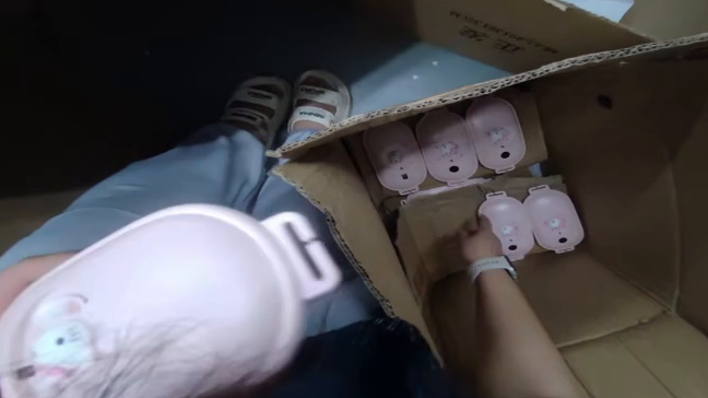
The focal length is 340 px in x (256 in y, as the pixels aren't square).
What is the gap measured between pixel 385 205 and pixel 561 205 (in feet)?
1.16

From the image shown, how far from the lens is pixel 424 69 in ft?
2.11

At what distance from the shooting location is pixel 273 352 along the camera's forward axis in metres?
0.12

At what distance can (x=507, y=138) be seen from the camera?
22.63 inches

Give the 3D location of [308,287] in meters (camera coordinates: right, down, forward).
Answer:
(-0.015, 0.040, 0.123)

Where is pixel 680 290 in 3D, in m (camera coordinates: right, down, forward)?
(0.469, 0.175, 0.440)

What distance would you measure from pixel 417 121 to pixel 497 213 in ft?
0.97

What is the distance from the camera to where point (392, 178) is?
62.2 cm

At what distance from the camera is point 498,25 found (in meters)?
0.41

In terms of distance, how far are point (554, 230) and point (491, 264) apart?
288 millimetres

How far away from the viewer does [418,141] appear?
59.8 centimetres

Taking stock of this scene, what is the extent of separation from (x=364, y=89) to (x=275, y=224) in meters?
0.62

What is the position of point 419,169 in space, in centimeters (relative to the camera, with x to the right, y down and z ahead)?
(12.3, -7.3, 61.9)

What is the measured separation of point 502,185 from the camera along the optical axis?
649mm

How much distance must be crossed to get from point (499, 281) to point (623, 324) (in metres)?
0.24

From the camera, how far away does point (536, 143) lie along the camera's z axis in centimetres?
61.6

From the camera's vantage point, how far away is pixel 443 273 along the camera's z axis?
0.70 m
